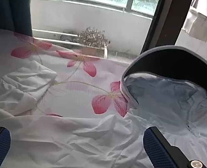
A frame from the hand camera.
the flowered sheet near 79,66 distance from the point at 138,131 = 18 centimetres
depth reading for the flowered sheet near 79,66 = 35 centimetres
far object the point at 201,138 vs the point at 9,15 = the point at 9,15
